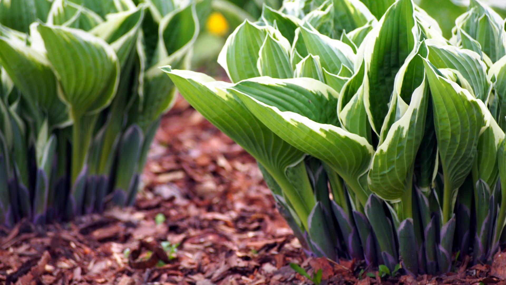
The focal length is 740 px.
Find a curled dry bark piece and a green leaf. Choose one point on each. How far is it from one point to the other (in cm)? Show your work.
Curled dry bark piece: pixel (151, 259), depth ~ 91.7 cm
Green leaf: pixel (454, 133), depth ~ 71.1 cm
Gap in the image plane ~ 35.2 cm
Depth gap = 91.7 - 71.1 = 20.6 cm
Total distance = sqrt(gap in the image plane**2 + depth gap**2) = sqrt(35.2**2 + 20.6**2) = 40.8 cm
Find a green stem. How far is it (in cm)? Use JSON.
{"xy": [81, 141], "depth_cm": 99.3}
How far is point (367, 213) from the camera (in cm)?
77.3
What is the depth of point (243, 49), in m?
0.770
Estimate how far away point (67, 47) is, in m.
0.891
